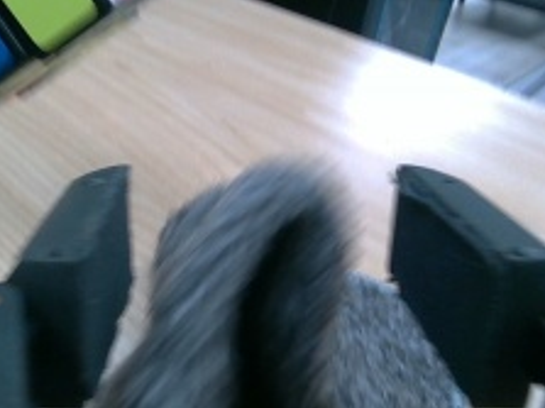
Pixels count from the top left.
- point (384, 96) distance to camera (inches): 17
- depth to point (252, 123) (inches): 14
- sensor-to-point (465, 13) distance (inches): 136
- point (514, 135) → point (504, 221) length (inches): 14
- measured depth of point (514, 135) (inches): 16
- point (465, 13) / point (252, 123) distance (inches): 139
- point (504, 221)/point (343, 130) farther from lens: point (343, 130)
